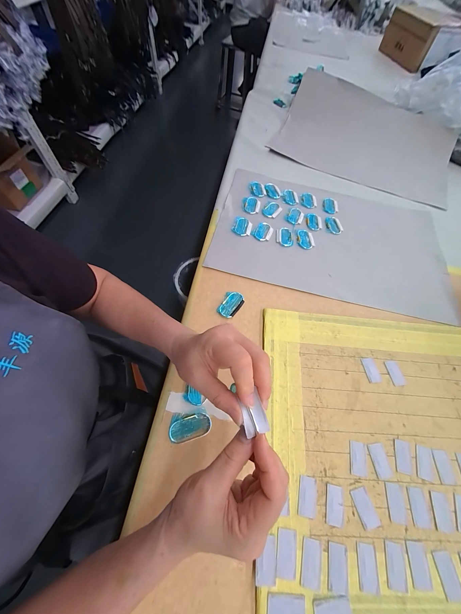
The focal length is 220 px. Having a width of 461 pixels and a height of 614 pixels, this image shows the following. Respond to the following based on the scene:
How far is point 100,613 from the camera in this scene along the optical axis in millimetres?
181

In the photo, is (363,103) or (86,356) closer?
(86,356)

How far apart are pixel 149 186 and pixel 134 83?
0.862m

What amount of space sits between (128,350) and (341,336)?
0.450 meters

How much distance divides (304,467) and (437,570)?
18.4 cm

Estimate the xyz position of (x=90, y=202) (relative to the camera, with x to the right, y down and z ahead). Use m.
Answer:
(-0.960, -0.711, 1.634)

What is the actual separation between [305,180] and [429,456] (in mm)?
707

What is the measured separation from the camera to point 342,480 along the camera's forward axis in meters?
0.287

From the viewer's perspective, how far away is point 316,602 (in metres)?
0.226

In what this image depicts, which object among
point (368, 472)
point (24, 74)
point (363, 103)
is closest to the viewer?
point (368, 472)

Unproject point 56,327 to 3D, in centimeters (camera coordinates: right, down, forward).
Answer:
(-18.3, 2.5, 24.4)

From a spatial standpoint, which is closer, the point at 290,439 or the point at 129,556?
the point at 129,556

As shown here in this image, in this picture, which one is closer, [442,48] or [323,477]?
[323,477]

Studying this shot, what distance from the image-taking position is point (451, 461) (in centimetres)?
30.1

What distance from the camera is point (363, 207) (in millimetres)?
613

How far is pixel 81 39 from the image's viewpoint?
1316mm

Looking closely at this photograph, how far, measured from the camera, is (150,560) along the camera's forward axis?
0.611ft

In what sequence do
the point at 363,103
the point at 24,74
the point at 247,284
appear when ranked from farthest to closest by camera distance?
the point at 24,74 > the point at 363,103 > the point at 247,284

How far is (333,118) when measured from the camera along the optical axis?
0.798 meters

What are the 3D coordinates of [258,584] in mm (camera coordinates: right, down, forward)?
(33, 312, 231)

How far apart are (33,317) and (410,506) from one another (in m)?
0.503

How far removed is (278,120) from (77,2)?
135.7 centimetres

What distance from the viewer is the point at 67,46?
1339 millimetres
